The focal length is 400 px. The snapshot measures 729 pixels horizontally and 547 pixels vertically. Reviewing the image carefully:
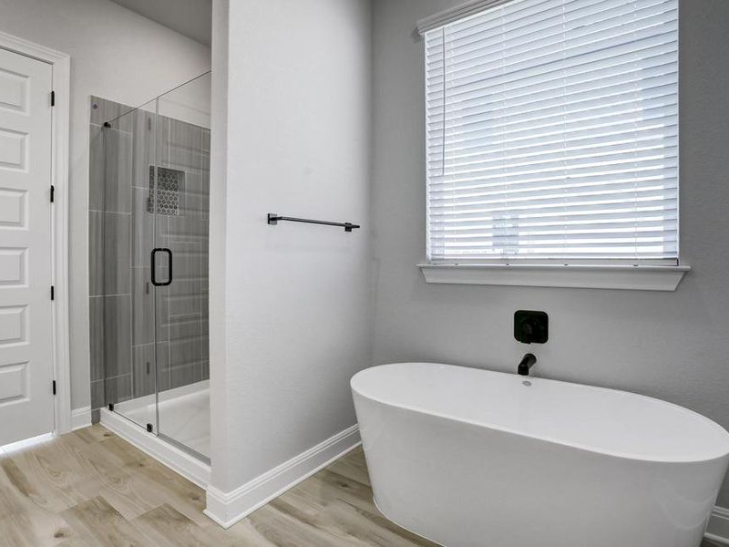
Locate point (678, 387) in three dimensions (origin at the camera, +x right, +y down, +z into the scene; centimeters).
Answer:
(130, 47, 167)

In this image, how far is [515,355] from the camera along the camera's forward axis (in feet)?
6.70

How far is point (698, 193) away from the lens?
163 centimetres

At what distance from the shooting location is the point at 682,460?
3.62 feet

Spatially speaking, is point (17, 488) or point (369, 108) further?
point (369, 108)

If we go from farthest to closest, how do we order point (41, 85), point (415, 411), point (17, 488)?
point (41, 85) → point (17, 488) → point (415, 411)

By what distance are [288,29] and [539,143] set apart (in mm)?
1340

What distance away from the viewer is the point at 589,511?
121 cm

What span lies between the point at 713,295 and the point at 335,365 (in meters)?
1.74

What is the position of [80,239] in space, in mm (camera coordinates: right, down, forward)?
(-1840, -221, 2587)

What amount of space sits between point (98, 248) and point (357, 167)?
1795 millimetres

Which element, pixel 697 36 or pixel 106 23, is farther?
pixel 106 23

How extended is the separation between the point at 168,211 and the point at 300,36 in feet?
3.82

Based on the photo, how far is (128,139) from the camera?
2.47 m

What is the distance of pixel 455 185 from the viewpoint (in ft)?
7.31

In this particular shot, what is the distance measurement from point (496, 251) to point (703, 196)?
0.85m

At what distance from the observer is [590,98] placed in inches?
73.0

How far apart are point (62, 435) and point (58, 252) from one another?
1.12 m

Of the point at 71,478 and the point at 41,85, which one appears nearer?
the point at 71,478

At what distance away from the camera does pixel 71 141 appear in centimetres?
252

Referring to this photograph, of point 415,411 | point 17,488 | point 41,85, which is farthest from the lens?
point 41,85

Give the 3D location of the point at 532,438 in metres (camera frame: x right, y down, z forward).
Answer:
(0.52, 0.51, 1.26)

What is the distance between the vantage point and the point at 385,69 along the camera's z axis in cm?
246
